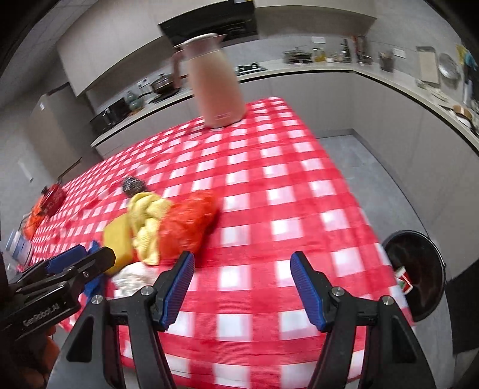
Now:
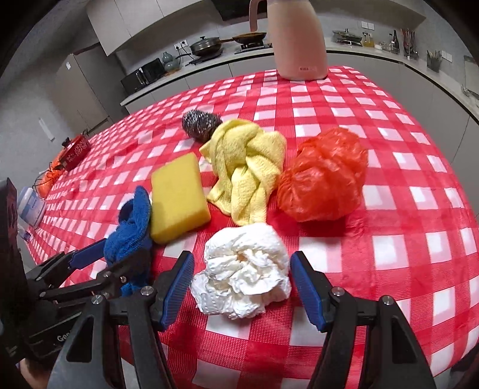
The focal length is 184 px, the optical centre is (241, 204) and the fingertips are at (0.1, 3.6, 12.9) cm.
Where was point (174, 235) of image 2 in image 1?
[116, 269]
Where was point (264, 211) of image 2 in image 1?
[157, 252]
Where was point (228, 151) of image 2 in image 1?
[135, 217]
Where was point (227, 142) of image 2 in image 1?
[134, 211]
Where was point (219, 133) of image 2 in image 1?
[131, 204]
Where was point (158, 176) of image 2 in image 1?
[107, 231]
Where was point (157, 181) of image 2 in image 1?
[106, 234]
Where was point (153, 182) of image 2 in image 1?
[104, 235]
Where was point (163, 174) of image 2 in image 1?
[109, 229]
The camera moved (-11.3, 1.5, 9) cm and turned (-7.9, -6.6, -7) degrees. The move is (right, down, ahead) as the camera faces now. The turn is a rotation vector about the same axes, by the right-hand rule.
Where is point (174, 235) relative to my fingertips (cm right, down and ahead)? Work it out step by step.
Same point in image 1: (116, 269)
Lens distortion: too large to triangulate
Depth ≈ 15.9 cm
Right of the camera ≈ -6.2 cm
Down from the camera ≈ 2.8 cm
From the fingertips = (right, down, depth) - fingertips = (-6.2, 2.8, 15.9) - (0.1, 3.6, 12.9) = (-6.3, -0.8, 3.0) cm
Between the fingers? no
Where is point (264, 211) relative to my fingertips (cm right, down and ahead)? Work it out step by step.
Same point in image 1: (157, 252)
Lens distortion: too large to triangulate
Depth ≈ 15.5 cm
Right of the camera = (x - centre x) · depth / focal length = (264 - 241) · 15.5 / 184 = 1.9 cm
Down from the camera = (y - centre y) · depth / focal length = (211 - 204) · 15.5 / 184 = 0.6 cm
From the fingertips = (right, down, depth) - fingertips = (1.9, 0.6, 15.5) - (0.1, 3.6, 12.9) = (1.8, -3.0, 2.6) cm
Between the fingers? no
